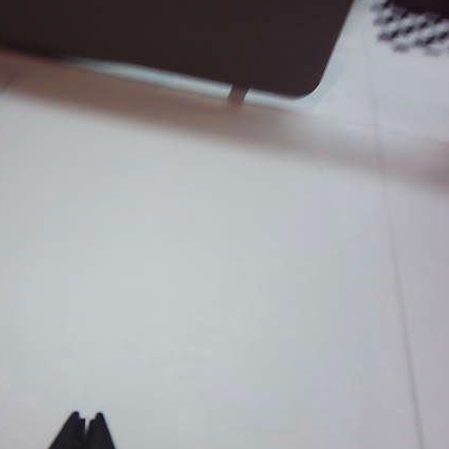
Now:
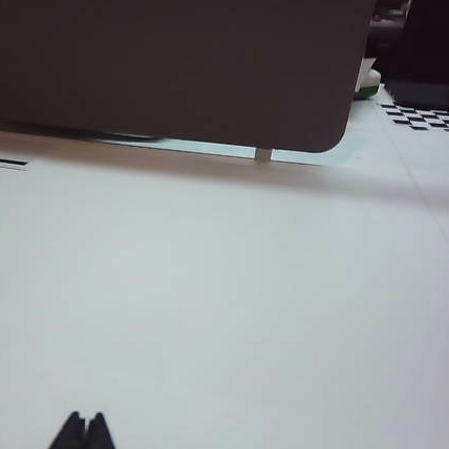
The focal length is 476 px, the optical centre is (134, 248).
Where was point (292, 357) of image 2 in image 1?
[235, 364]
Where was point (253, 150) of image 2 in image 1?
[228, 88]
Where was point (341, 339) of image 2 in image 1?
[278, 343]
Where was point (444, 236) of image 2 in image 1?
[389, 215]
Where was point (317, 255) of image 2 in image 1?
[272, 241]
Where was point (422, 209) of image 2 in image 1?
[378, 177]
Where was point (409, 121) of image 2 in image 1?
[394, 35]
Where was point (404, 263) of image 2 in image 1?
[347, 251]
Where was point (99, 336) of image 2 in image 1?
[74, 344]
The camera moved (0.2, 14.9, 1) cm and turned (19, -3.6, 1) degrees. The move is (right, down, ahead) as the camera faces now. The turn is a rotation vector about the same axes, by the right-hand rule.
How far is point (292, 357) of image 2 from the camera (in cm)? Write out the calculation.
In image 1: (235, 364)
Lens distortion: small
With the camera's turn undone = (235, 364) rotated by (-19, 3.6, -1) degrees = (289, 555)
Disparity in y = 555 - 357 = 198 px
Pixels from centre = 555 - 248 = 307 px
Depth = (focal length * move down - pixels from centre * move ahead) / disparity = (476 * 14.9 - 307 * 1) / 198 = (7092.4 - 307) / 198 = 6785.4 / 198 = 34.3 cm
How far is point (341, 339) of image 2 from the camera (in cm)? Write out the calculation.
In image 1: (278, 343)
Lens distortion: small
With the camera's turn undone = (278, 343) rotated by (-19, 3.6, -1) degrees = (337, 527)
Disparity in y = 527 - 339 = 188 px
Pixels from centre = 527 - 248 = 279 px
Depth = (focal length * move down - pixels from centre * move ahead) / disparity = (476 * 14.9 - 279 * 1) / 188 = (7092.4 - 279) / 188 = 6813.4 / 188 = 36.2 cm
